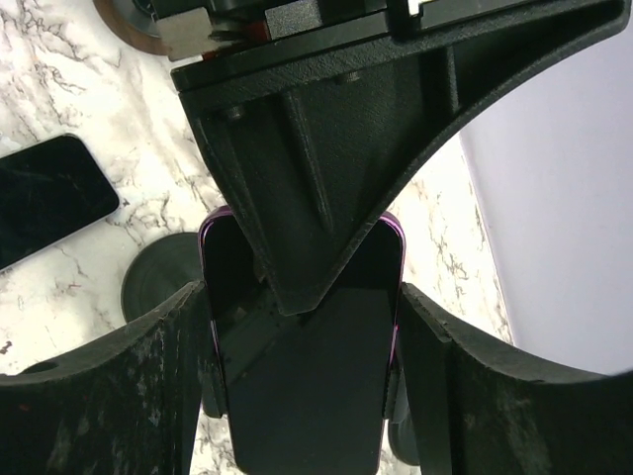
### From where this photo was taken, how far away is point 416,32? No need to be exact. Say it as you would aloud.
seventy-nine millimetres

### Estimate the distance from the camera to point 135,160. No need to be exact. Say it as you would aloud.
three hundred thirty-seven millimetres

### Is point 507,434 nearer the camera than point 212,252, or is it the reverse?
point 507,434

